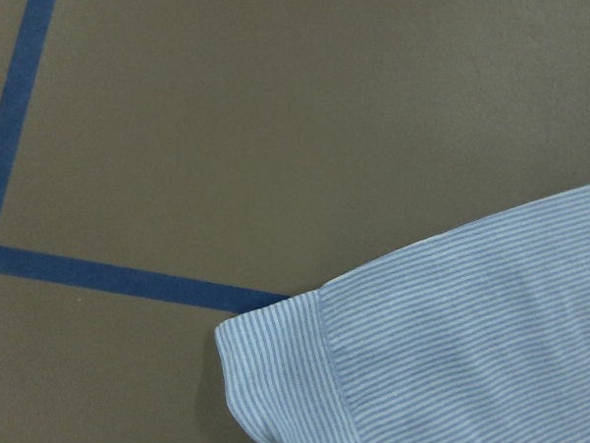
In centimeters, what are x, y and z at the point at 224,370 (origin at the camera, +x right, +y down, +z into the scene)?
(-2.6, 5.4, 16.6)

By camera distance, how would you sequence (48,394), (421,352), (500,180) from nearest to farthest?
(48,394) < (421,352) < (500,180)

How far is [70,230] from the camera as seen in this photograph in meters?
0.170

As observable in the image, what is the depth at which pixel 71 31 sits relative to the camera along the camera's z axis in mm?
179

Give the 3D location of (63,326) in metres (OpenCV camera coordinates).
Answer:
(-0.085, 0.039, 0.166)

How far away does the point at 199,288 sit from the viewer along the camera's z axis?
0.176m

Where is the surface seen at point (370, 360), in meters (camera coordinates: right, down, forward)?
(0.029, 0.054, 0.177)

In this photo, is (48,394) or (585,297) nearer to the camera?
(48,394)

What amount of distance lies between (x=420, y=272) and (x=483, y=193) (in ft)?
0.155

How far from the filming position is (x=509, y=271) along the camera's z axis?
0.195 metres

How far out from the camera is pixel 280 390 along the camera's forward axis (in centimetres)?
16.7

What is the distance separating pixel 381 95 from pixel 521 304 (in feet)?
0.353

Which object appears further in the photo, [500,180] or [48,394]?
[500,180]

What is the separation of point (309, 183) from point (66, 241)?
0.096 m

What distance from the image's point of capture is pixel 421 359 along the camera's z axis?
183mm

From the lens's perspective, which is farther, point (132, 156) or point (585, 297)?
point (585, 297)

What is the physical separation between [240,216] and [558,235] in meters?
0.140

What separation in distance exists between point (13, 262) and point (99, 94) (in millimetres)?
71

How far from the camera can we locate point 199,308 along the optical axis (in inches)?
6.90

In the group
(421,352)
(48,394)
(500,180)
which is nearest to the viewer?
(48,394)

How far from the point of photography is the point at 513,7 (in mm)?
215

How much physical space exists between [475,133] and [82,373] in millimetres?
188

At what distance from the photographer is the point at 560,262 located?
0.200 m
